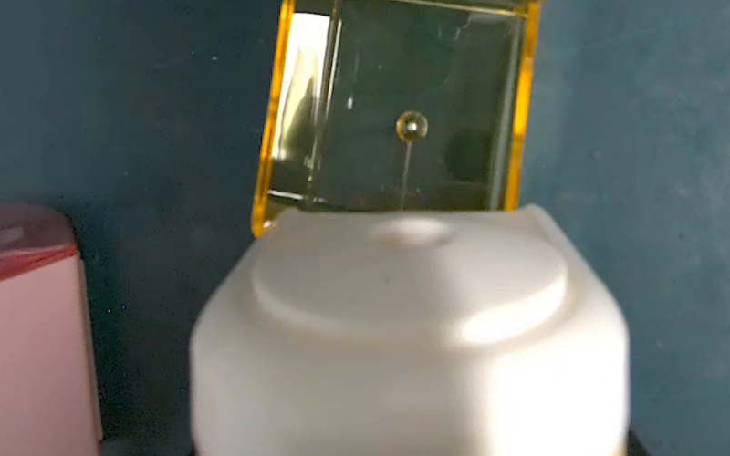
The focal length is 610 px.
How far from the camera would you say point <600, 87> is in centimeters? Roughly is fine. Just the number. 12
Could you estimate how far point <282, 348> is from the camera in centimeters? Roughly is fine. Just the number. 7
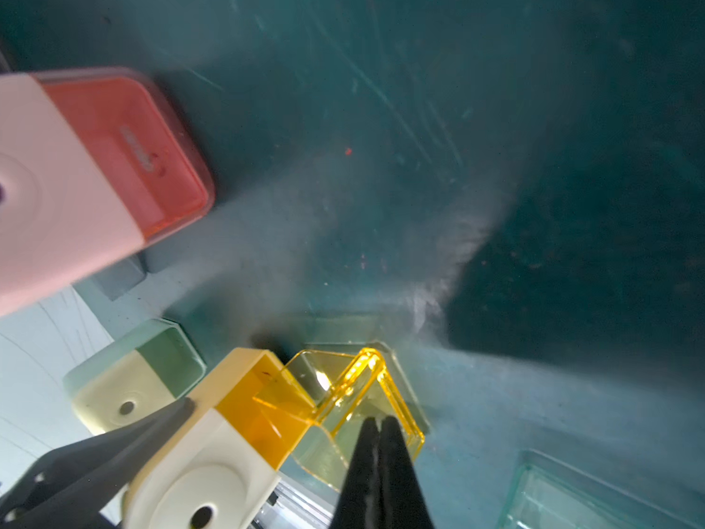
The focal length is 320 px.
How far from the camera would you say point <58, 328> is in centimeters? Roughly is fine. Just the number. 61
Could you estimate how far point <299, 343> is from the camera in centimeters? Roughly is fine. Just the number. 16
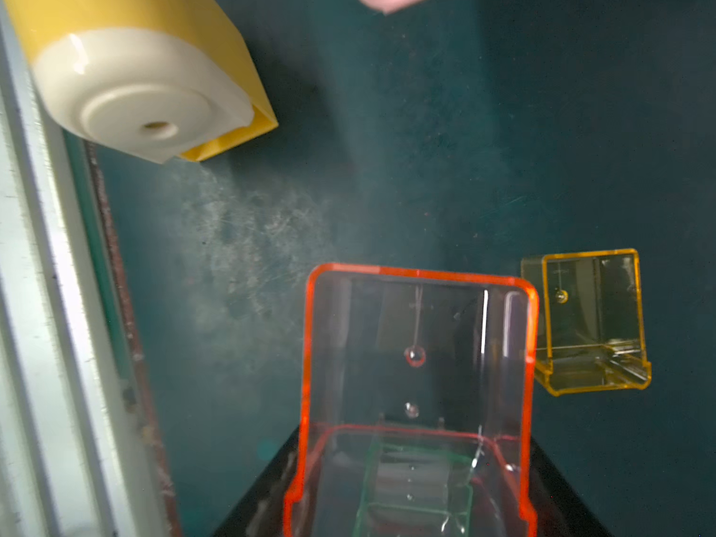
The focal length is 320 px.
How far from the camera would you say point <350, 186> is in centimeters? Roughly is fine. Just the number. 17
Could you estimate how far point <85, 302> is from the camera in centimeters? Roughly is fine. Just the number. 20
